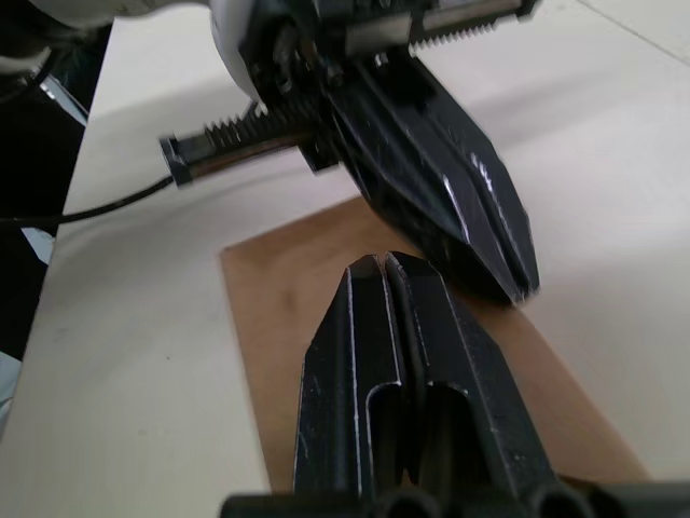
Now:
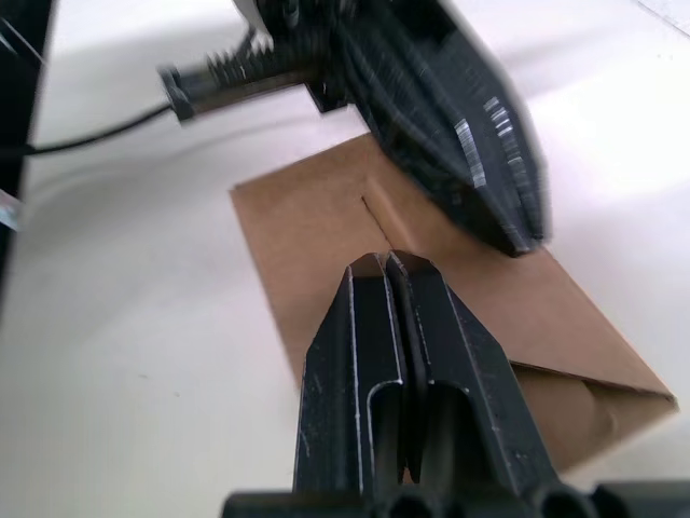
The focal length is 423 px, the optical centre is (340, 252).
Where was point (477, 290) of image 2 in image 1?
hidden
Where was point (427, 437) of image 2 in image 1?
on the gripper
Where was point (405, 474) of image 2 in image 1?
on the gripper
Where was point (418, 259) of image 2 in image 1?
on the gripper
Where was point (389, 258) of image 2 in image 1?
on the gripper
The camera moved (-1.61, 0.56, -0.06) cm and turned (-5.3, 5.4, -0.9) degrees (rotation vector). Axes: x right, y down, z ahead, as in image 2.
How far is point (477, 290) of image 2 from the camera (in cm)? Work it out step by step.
Match in image 1: hidden, so can't triangulate
Depth by eye ≈ 10.2 cm
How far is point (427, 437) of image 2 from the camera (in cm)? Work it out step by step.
Match in image 1: it moves with the camera, so can't triangulate
Depth by eye ≈ 6.2 cm
